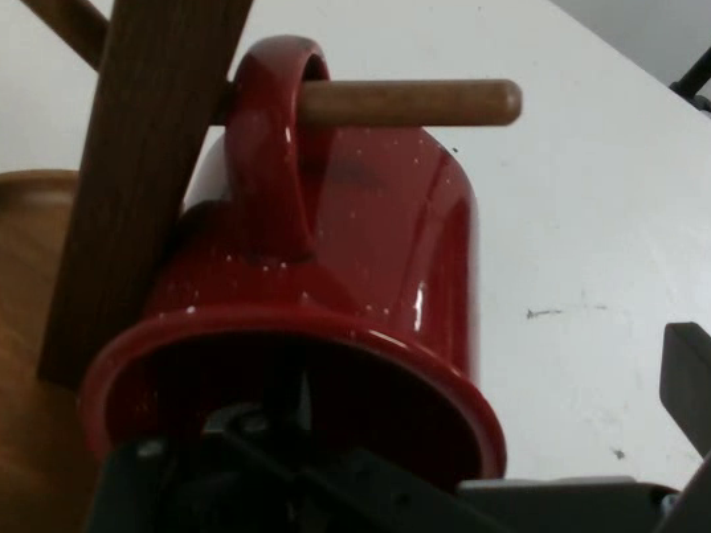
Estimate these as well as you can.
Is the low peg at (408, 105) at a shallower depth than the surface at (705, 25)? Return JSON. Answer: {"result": true}
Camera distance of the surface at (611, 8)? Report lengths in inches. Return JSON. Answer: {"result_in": 36.8}
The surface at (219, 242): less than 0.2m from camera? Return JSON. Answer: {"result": true}
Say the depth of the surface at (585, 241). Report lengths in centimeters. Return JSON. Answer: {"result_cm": 44.0}
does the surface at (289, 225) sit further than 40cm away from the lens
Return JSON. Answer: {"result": false}
